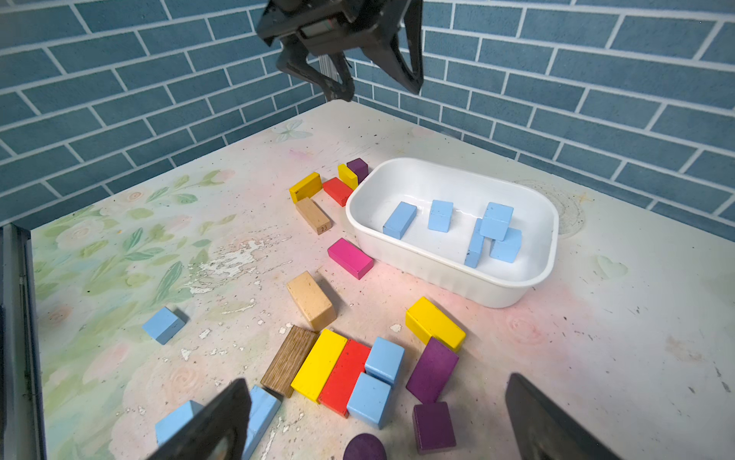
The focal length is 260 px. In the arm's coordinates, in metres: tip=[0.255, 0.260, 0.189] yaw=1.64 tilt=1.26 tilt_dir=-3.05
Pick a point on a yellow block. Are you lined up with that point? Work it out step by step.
Yellow block: at (312, 376)
Going straight down, the gripper lands at: (380, 449)
Gap right in the picture: about -0.066 m
Gap up in the picture: about 0.059 m
Picture right, in the arm's axes = (cos(yaw), sin(yaw)) = (cos(1.64), sin(1.64)) = (-0.069, 0.998)
Picture up, in the arm's axes = (-sin(yaw), cos(yaw)) = (-0.998, -0.069)
Move = gap right * picture right + gap up * picture up = -0.066 * (-0.069, 0.998) + 0.059 * (-0.998, -0.069) = (-0.054, -0.070) m
Target = tip + move = (0.255, 0.260) + (-0.054, -0.070) = (0.201, 0.190) m
Distance to move = sqrt((-0.054)^2 + (-0.070)^2) = 0.088 m
Lined up (within 0.02 m)? 0.088 >= 0.02, so no
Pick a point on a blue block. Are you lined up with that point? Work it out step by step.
Blue block: at (164, 324)
Going straight down, the gripper lands at: (380, 449)
Gap right in the picture: about -0.247 m
Gap up in the picture: about 0.111 m
Picture right, in the arm's axes = (cos(yaw), sin(yaw)) = (cos(1.64), sin(1.64)) = (-0.069, 0.998)
Picture up, in the arm's axes = (-sin(yaw), cos(yaw)) = (-0.998, -0.069)
Move = gap right * picture right + gap up * picture up = -0.247 * (-0.069, 0.998) + 0.111 * (-0.998, -0.069) = (-0.094, -0.254) m
Target = tip + move = (0.255, 0.260) + (-0.094, -0.254) = (0.161, 0.006) m
Distance to move = sqrt((-0.094)^2 + (-0.254)^2) = 0.271 m
Lined up (within 0.02 m)? 0.271 >= 0.02, so no
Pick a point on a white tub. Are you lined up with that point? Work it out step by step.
White tub: at (483, 280)
Going straight down, the gripper lands at: (380, 449)
Gap right in the picture: about 0.107 m
Gap up in the picture: about 0.131 m
Picture right, in the arm's axes = (cos(yaw), sin(yaw)) = (cos(1.64), sin(1.64)) = (-0.069, 0.998)
Picture up, in the arm's axes = (-sin(yaw), cos(yaw)) = (-0.998, -0.069)
Move = gap right * picture right + gap up * picture up = 0.107 * (-0.069, 0.998) + 0.131 * (-0.998, -0.069) = (-0.138, 0.098) m
Target = tip + move = (0.255, 0.260) + (-0.138, 0.098) = (0.117, 0.358) m
Distance to move = sqrt((-0.138)^2 + 0.098^2) = 0.169 m
Lined up (within 0.02 m)? 0.169 >= 0.02, so no
